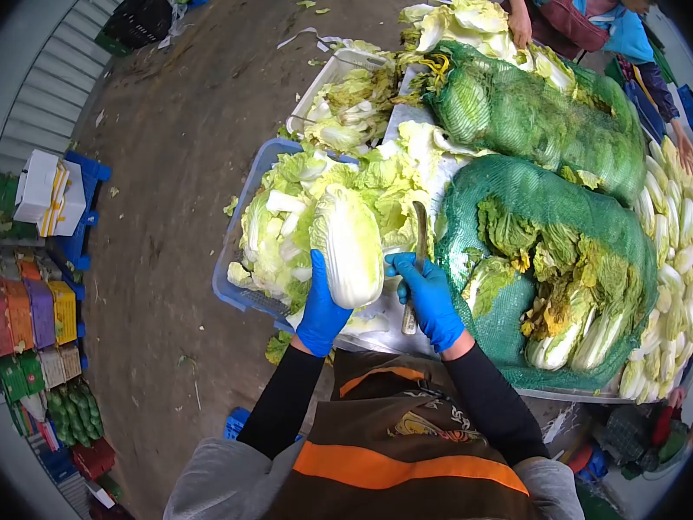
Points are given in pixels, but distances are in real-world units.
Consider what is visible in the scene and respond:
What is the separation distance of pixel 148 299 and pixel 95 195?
109.4cm

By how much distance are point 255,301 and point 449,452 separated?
2.709 feet

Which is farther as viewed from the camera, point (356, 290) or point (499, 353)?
point (499, 353)

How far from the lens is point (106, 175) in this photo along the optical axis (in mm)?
1446

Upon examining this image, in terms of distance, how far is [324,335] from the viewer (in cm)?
38.3

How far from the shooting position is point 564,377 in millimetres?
390

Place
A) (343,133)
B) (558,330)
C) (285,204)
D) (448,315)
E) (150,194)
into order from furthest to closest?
(150,194) → (343,133) → (285,204) → (558,330) → (448,315)

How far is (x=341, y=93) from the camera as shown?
3.670 ft

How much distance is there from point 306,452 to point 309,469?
0.075 ft

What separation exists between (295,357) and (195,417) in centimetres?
171.0

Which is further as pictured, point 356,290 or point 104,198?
point 104,198

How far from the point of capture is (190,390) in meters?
1.406

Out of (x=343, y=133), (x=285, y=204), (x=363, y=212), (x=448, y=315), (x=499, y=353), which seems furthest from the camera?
(x=343, y=133)

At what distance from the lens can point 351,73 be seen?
1.169 meters

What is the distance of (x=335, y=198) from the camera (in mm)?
389

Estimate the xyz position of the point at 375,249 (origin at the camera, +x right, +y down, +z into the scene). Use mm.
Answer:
(42, -16, 381)

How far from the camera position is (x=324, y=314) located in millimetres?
377

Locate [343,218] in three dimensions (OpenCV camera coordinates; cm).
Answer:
(-0.4, -5.9, 37.3)

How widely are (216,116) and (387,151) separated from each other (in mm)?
1444

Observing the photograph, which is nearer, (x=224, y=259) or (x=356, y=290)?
(x=356, y=290)

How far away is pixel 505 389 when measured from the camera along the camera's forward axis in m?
0.293

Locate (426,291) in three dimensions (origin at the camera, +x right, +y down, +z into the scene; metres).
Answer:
(0.107, 0.043, 0.346)

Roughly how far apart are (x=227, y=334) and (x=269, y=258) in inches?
33.80
